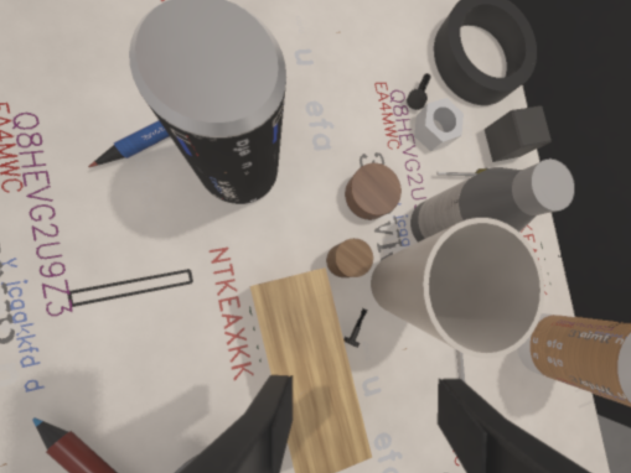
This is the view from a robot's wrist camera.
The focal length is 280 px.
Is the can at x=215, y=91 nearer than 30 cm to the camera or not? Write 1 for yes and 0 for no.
1

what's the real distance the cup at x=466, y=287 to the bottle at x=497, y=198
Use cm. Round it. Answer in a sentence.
The vector from the cup at x=466, y=287 to the bottle at x=497, y=198 has a length of 7 cm.

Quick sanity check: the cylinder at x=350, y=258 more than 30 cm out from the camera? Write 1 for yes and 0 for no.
0

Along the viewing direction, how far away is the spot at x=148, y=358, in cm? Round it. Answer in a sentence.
Measured from the camera, the spot at x=148, y=358 is 21 cm away.

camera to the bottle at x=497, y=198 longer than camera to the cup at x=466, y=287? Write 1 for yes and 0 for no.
0

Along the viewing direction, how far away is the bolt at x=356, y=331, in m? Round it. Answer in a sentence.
From the lens, the bolt at x=356, y=331 is about 0.23 m away.

